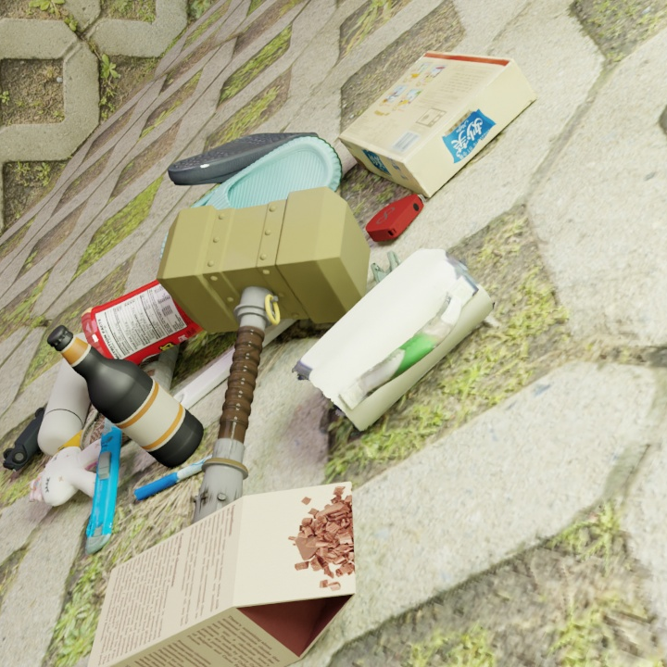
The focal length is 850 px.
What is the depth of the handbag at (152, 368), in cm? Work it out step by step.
Opposite edges: (82, 440), (181, 349)
Real size ≈ 16.4 cm
Size in pixels = √((181 − 82)² + (440 − 349)²) = 134 px
Depth = focal length × real size / size in pixels = 850 × 16.4 / 134 = 104.0 cm
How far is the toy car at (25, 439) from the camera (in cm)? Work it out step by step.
Opposite edges: (45, 409), (2, 464)
Real size ≈ 9.4 cm
Size in pixels = √((45 − 2)² + (464 − 409)²) = 70 px
Depth = focal length × real size / size in pixels = 850 × 9.4 / 70 = 114.1 cm
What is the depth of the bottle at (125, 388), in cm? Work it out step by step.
Opposite edges: (52, 332), (193, 453)
Real size ≈ 18.4 cm
Size in pixels = √((193 − 52)² + (453 − 332)²) = 186 px
Depth = focal length × real size / size in pixels = 850 × 18.4 / 186 = 84.1 cm
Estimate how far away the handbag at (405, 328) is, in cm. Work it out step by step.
Opposite edges: (325, 397), (465, 267)
Real size ≈ 14.5 cm
Size in pixels = √((465 − 325)² + (397 − 267)²) = 191 px
Depth = focal length × real size / size in pixels = 850 × 14.5 / 191 = 64.5 cm
